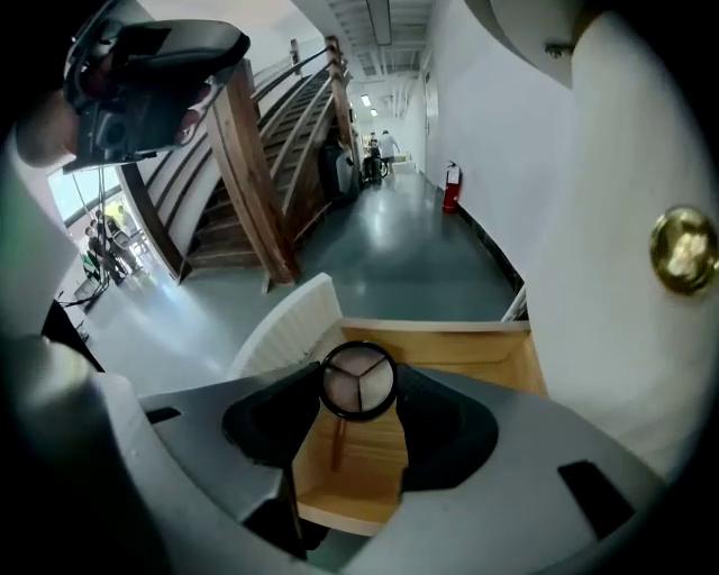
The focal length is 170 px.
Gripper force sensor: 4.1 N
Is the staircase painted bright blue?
No, the staircase is brown wood.

How far is the surface at column 258, row 274 away from the surface at column 239, row 249? Answer in a sentence.
The segment joining the surface at column 258, row 274 and the surface at column 239, row 249 has a length of 0.258 m.

Tell me the distance from the viewpoint to the surface at column 296, row 154. Answer in a sentence.
In this image, the depth of the surface at column 296, row 154 is roughly 1.166 m.

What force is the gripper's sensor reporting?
The gripper's force sensor reports 4.1 N.

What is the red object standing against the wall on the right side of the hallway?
A fire extinguisher

What's the distance to the surface at column 347, row 174 from the camera position? Answer in a sentence.
The camera sees the surface at column 347, row 174 at a depth of 1.818 m.

What's the 3D distance the surface at column 400, row 238 to the round makeup compact at column 360, row 379? Answer in a sentence.
As the crow flies, the surface at column 400, row 238 to the round makeup compact at column 360, row 379 is 1.180 m.

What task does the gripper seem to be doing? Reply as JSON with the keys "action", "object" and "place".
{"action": "holding over or moving in or out of", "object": "round makeup palette", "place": "open wooden drawer"}

